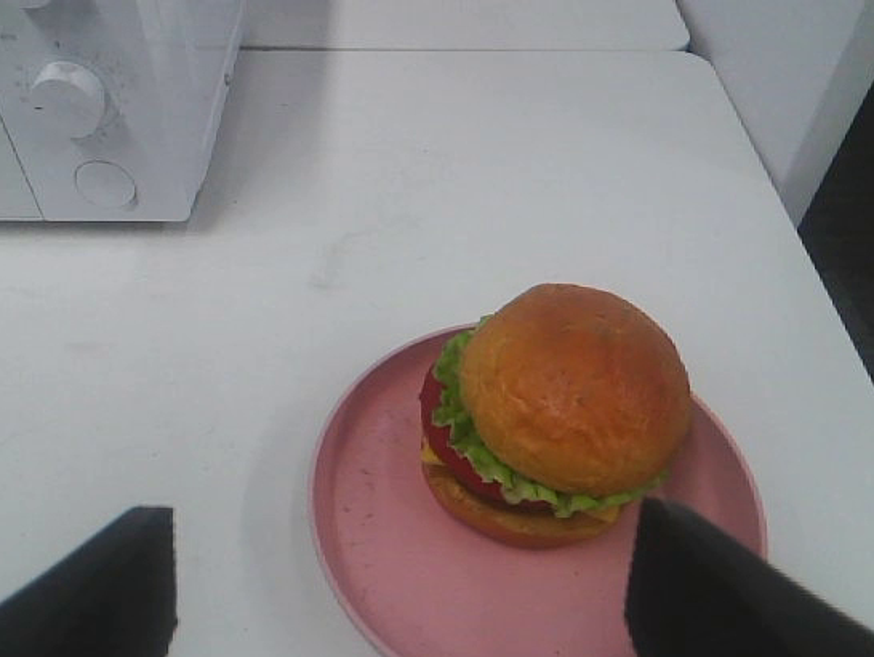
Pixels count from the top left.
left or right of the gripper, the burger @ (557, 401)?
Right
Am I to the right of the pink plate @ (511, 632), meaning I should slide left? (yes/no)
No
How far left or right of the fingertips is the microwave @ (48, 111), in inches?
Left 7.2 in
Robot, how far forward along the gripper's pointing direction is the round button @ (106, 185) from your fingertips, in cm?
40.0 cm
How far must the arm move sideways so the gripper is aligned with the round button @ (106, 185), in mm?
Left 174 mm
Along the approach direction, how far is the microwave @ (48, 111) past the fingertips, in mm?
356 mm
